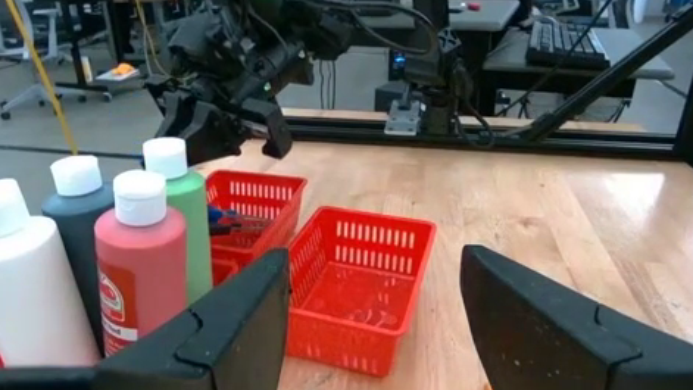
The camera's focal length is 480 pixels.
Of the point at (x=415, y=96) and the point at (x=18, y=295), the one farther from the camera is the point at (x=415, y=96).
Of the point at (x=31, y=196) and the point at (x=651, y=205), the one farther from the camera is the point at (x=31, y=196).
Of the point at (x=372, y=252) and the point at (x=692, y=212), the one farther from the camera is the point at (x=692, y=212).
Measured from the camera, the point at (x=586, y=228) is 0.527m away.
